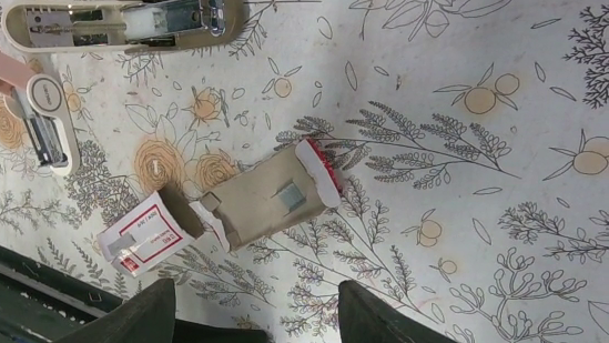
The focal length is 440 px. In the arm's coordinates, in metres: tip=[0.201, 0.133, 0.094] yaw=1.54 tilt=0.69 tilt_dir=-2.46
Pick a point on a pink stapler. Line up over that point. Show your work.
Pink stapler: pixel (36, 100)
Going straight down, the gripper lands at: (340, 213)
Error right in the image ≈ -0.192 m
Error up in the image ≈ 0.052 m
Image right, in the arm's axes = (cos(yaw), sin(yaw)) = (cos(1.54), sin(1.54)) = (0.031, 1.000)
Image up, in the arm's axes = (-sin(yaw), cos(yaw)) = (-1.000, 0.031)
Move = error right × image right + error up × image up = -0.192 × (0.031, 1.000) + 0.052 × (-1.000, 0.031) = (-0.058, -0.190) m
New position = tip + move = (0.201, 0.133) + (-0.058, -0.190) = (0.143, -0.057) m
Length of the move = √((-0.058)² + (-0.190)²) = 0.199 m
Lined up already (within 0.02 m)? 0.199 ≥ 0.02, so no
